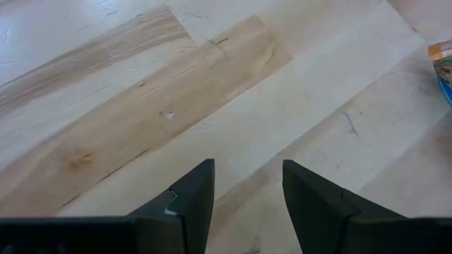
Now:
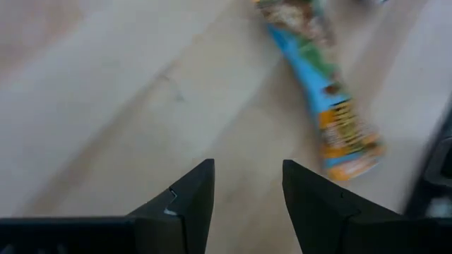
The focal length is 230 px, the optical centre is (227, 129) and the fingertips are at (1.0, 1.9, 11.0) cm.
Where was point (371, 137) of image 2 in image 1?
out of view
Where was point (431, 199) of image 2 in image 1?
out of view
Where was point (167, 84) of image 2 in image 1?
[344, 118]
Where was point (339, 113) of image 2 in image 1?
out of view
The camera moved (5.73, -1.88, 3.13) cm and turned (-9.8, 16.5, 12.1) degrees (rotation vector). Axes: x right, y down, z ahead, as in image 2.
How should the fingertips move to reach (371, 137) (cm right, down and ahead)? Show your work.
Match in image 1: out of view, so can't triangulate
Depth by eye ~ 13.9 cm
Right of the camera = (x - centre x) * depth / focal length = (371 - 227) * 13.9 / 230 = 8.7 cm
Down from the camera = (y - centre y) * depth / focal length = (137 - 129) * 13.9 / 230 = 0.5 cm
From the fingertips = (right, down, depth) - fingertips = (8.7, 0.5, 13.9) - (1.0, 1.9, 11.0) = (7.7, -1.4, 2.9) cm
Is that point where the fingertips would close? no
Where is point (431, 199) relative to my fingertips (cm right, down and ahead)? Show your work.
Match in image 1: out of view, so can't triangulate
Depth by eye ~ 16.2 cm
Right of the camera ~ 14.6 cm
Down from the camera ~ 5.0 cm
From the fingertips = (right, down, depth) - fingertips = (14.6, 5.0, 16.2) - (1.0, 1.9, 11.0) = (13.6, 3.1, 5.2) cm
Is that point where the fingertips would close? no
